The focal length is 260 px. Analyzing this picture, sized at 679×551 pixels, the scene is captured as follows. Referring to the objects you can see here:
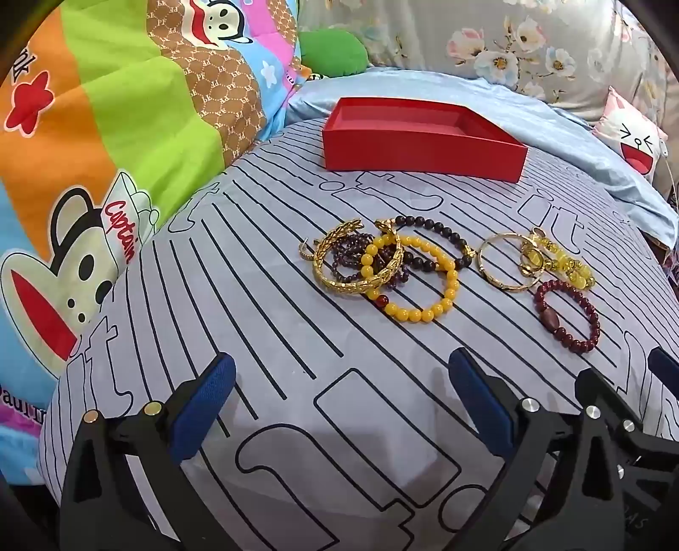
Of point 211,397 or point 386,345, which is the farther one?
point 386,345

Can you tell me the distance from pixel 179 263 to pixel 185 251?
0.046ft

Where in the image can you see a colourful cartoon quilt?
(85, 169)

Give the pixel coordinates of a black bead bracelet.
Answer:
[441,231]

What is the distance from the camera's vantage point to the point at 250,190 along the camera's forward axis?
26.0 centimetres

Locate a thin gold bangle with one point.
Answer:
(496, 271)

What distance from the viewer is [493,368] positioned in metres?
0.119

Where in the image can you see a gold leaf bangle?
(335, 278)

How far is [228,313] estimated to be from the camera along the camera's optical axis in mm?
156

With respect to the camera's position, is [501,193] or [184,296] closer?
[184,296]

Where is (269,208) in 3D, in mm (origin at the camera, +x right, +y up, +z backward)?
(-65, 63, -232)

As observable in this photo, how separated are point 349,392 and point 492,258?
0.143 meters

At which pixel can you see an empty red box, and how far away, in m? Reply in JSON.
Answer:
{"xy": [424, 156], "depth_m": 0.250}

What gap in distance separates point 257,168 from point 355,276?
21.7 centimetres

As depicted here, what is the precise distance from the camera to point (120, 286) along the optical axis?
0.174 m

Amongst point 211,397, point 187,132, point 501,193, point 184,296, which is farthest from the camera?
point 187,132

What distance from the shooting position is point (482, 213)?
0.695 ft

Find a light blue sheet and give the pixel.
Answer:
[572, 148]

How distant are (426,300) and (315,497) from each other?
12.6cm

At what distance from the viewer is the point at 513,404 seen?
0.216 ft

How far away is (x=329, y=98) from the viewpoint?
1.478 ft

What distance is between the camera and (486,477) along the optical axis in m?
0.080

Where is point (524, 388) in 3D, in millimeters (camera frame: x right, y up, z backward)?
(102, -62, -107)
